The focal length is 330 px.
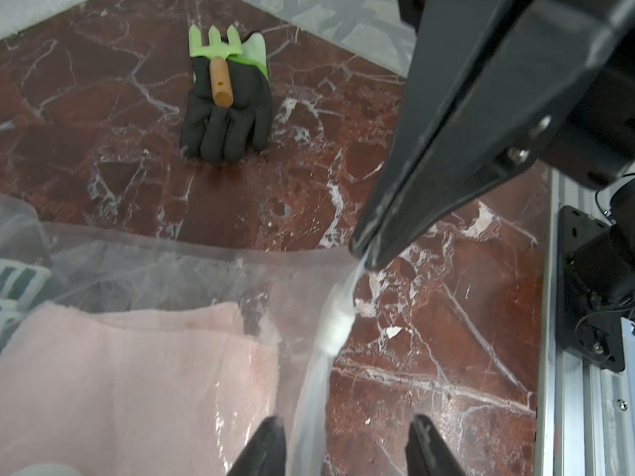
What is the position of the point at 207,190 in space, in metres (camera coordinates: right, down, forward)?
(-0.116, -0.047, 0.365)

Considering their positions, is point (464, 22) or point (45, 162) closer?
point (464, 22)

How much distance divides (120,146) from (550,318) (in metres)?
0.503

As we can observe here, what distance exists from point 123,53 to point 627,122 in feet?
1.764

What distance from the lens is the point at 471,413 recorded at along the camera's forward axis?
277mm

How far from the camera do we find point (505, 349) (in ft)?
1.025

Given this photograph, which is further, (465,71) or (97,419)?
(97,419)

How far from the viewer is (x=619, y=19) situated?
0.069 metres

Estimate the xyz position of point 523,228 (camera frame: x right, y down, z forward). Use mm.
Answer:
(269, -12, 402)

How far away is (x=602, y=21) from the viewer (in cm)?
6.9

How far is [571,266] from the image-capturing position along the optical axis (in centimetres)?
35.6

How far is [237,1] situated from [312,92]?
235mm

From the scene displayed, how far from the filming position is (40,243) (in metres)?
0.305

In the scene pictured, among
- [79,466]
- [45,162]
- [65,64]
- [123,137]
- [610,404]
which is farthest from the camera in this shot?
[65,64]

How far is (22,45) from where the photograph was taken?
0.437 m

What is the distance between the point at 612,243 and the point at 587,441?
0.183m

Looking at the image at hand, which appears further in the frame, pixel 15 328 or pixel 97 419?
pixel 15 328

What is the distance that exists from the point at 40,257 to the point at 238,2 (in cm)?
48.5

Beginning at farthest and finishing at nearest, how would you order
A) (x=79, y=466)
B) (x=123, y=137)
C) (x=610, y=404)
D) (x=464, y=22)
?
1. (x=123, y=137)
2. (x=610, y=404)
3. (x=79, y=466)
4. (x=464, y=22)

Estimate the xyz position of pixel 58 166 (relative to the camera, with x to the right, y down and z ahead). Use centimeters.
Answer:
(-25.7, -6.6, 35.4)

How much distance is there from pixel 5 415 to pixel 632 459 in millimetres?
486

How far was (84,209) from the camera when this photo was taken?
334 mm

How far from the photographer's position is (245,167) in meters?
0.388
